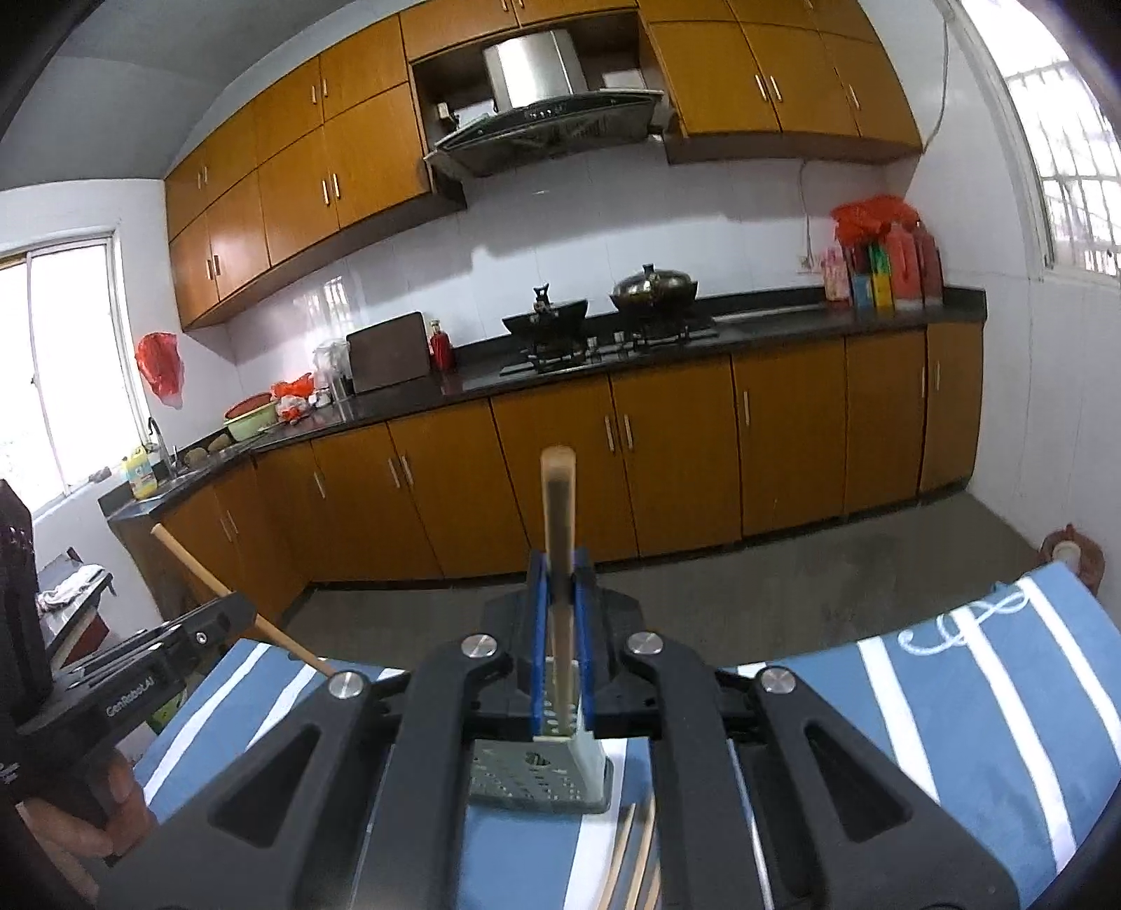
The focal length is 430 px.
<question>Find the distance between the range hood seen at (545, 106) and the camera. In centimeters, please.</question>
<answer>The camera is 105.6 cm from the range hood seen at (545, 106).</answer>
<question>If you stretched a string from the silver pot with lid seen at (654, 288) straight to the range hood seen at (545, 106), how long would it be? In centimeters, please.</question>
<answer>Around 74.1 cm.</answer>
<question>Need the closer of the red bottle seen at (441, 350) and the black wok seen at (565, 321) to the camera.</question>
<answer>The black wok.</answer>
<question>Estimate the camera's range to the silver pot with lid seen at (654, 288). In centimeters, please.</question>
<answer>Close to 134.9 cm.</answer>
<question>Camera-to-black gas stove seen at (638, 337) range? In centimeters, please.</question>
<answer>Its depth is about 140.8 cm.</answer>
